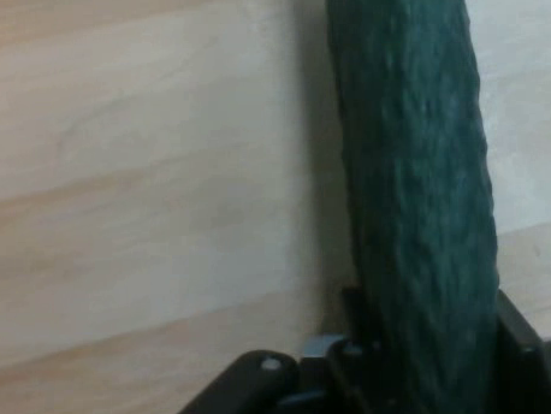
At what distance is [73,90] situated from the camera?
8.92 inches

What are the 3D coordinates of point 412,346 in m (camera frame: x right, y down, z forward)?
(0.027, 0.028, 0.145)

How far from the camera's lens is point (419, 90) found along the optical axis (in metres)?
0.160

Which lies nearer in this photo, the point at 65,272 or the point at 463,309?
the point at 463,309

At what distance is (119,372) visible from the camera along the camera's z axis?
20.8 centimetres

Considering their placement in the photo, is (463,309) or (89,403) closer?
(463,309)

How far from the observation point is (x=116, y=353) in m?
0.210

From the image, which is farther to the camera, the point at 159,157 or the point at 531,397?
the point at 159,157

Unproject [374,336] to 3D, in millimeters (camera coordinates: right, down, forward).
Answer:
(20, 26, 144)

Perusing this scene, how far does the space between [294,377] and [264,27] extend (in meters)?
0.132

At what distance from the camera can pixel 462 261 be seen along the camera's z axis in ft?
0.495

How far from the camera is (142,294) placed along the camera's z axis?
8.39 inches

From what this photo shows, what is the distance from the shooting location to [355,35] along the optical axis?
0.173 metres

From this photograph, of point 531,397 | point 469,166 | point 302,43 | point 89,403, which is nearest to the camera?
point 531,397

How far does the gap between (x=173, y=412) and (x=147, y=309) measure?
0.030 m

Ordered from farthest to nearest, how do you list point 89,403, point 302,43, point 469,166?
point 302,43 → point 89,403 → point 469,166

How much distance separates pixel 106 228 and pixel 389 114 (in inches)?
3.83

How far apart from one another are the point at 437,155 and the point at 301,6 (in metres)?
0.096

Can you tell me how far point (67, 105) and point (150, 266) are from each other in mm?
56

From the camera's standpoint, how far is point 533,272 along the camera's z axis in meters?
0.212

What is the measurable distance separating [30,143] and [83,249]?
3.7 centimetres

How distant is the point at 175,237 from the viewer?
0.216 metres

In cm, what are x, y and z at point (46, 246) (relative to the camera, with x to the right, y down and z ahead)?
(-6.7, 1.1, 21.6)
